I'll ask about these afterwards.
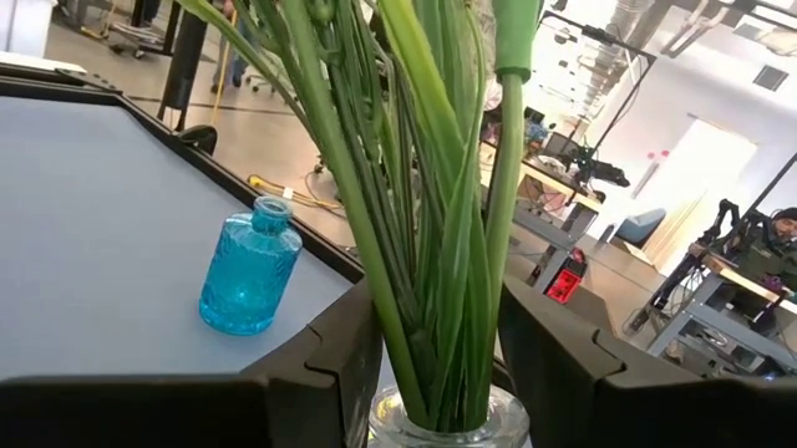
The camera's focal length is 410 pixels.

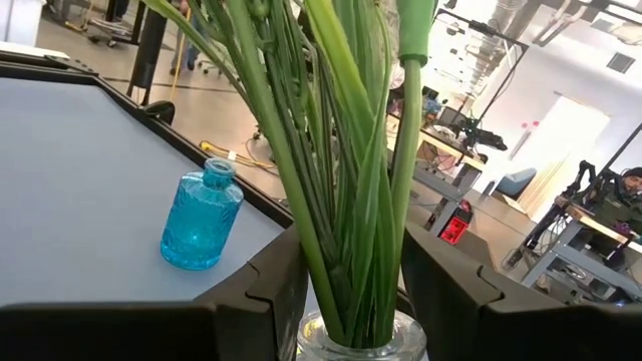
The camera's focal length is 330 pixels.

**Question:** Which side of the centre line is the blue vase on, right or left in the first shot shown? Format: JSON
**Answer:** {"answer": "left"}

